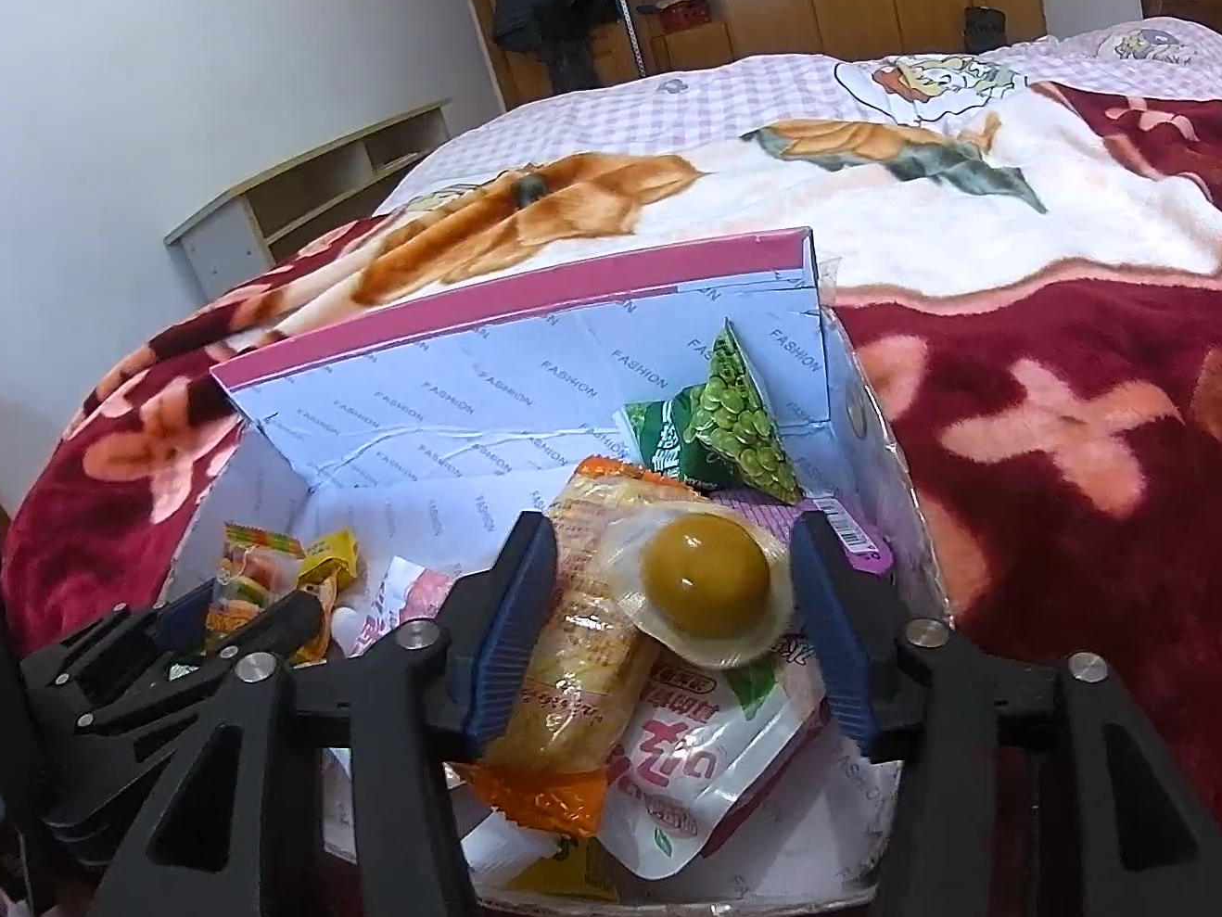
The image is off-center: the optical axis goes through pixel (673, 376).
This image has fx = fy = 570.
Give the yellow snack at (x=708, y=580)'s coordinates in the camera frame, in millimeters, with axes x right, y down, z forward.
7, 41, 111
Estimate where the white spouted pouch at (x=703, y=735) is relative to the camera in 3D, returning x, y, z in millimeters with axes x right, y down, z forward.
6, 76, 104
